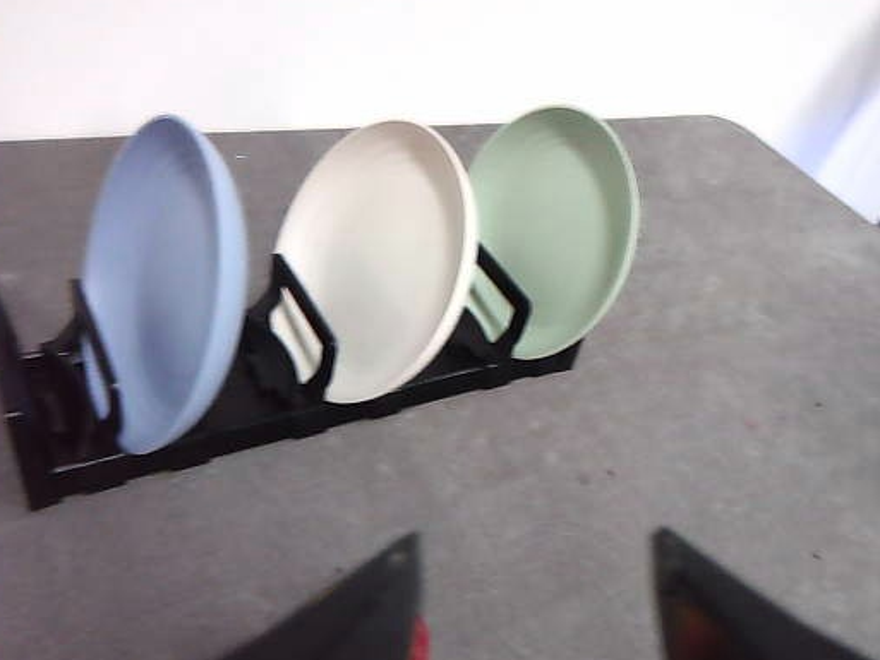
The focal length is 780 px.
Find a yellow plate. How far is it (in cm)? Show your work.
Location: (379, 251)
Edges: (367, 400), (382, 122)
Size in pixels = √((382 - 367)² + (400 - 122)²) = 278 px
Physical size ≈ 20.3 cm
Distance from the camera = focal length · physical size / size in pixels = 780 · 20.3 / 278 = 57.0 cm
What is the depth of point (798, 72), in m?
1.238
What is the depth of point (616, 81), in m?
1.057
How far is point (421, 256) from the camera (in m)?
0.548
